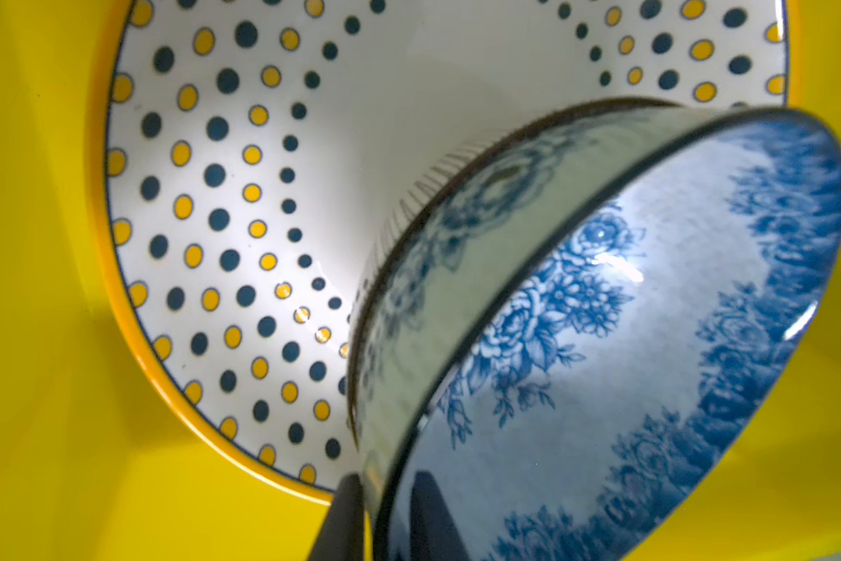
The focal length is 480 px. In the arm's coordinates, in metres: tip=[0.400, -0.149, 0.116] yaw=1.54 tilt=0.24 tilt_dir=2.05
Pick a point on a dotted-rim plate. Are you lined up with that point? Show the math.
Dotted-rim plate: at (266, 83)
Going straight down, the gripper lands at: (381, 501)
Gap right in the picture ≈ -0.017 m
Gap up in the picture ≈ 0.070 m
Picture right, in the arm's axes = (cos(yaw), sin(yaw)) = (cos(1.54), sin(1.54)) = (0.031, 1.000)
Picture up, in the arm's axes = (-sin(yaw), cos(yaw)) = (-1.000, 0.031)
Move = gap right × picture right + gap up × picture up = -0.017 × (0.031, 1.000) + 0.070 × (-1.000, 0.031) = (-0.071, -0.015) m
Target = tip + move = (0.400, -0.149) + (-0.071, -0.015) = (0.329, -0.164) m
Length of the move = √((-0.071)² + (-0.015)²) = 0.073 m
Lined up (within 0.02 m)? 0.073 ≥ 0.02, so no
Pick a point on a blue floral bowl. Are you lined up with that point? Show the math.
Blue floral bowl: at (596, 362)
Going straight down, the gripper lands at: (381, 501)
Gap right in the picture ≈ 0.075 m
Gap up in the picture ≈ -0.006 m (measured in the arm's xy plane; from this camera angle, the point appears above the landing spot)
Picture right, in the arm's axes = (cos(yaw), sin(yaw)) = (cos(1.54), sin(1.54)) = (0.031, 1.000)
Picture up, in the arm's axes = (-sin(yaw), cos(yaw)) = (-1.000, 0.031)
Move = gap right × picture right + gap up × picture up = 0.075 × (0.031, 1.000) + (-0.006) × (-1.000, 0.031) = (0.008, 0.075) m
Target = tip + move = (0.400, -0.149) + (0.008, 0.075) = (0.408, -0.074) m
Length of the move = √(0.008² + 0.075²) = 0.075 m
Lined up (within 0.02 m)? 0.075 ≥ 0.02, so no
